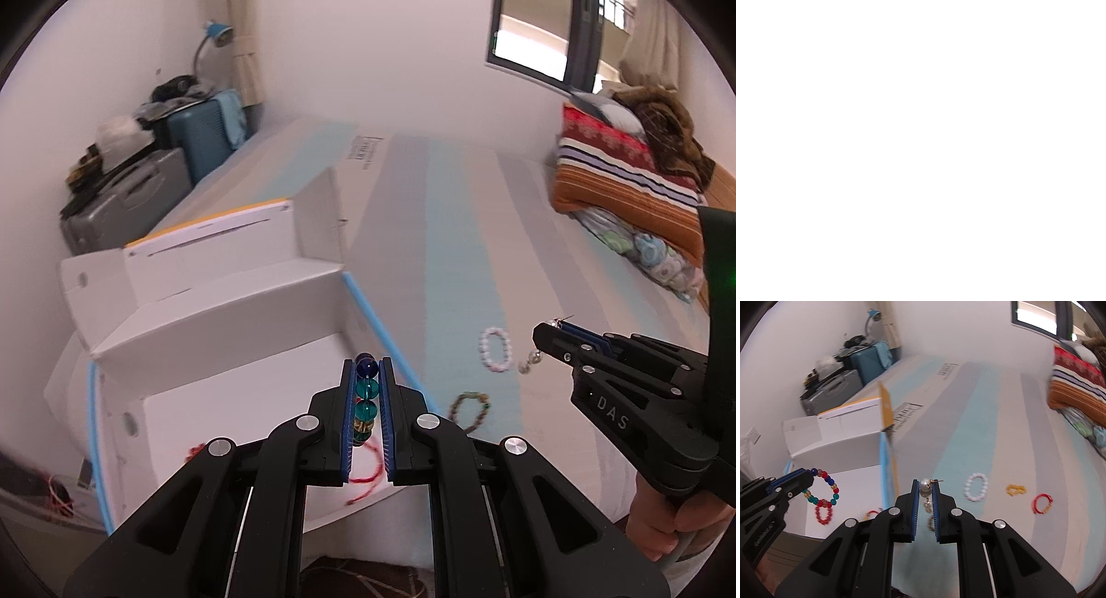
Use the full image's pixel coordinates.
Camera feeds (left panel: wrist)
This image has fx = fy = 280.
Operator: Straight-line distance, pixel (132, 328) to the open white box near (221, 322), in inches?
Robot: About 4.9 inches
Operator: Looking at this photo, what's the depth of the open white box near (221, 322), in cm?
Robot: About 28.2 centimeters
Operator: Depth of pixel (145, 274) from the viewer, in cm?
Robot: About 39.0 centimeters
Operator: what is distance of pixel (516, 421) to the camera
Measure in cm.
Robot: About 32.0 centimeters
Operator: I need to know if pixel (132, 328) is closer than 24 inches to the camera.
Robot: Yep
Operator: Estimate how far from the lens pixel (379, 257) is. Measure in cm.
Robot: About 52.7 centimeters
